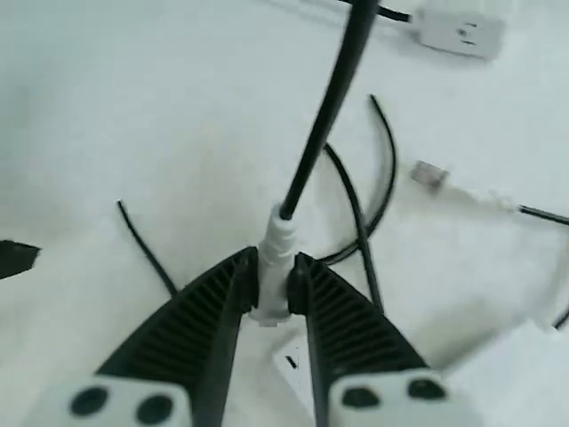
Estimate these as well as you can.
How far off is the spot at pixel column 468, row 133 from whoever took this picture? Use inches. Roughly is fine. About 9 inches from the camera.
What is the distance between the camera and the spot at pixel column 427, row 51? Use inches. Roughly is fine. Roughly 11 inches from the viewpoint.
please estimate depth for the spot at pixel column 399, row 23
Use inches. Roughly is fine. Estimated at 11 inches.
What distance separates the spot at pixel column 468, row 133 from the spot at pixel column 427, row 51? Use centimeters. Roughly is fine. Close to 7 centimeters.
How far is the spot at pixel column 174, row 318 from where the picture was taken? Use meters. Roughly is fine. Depth: 0.10 meters.
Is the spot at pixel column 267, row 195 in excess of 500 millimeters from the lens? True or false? False
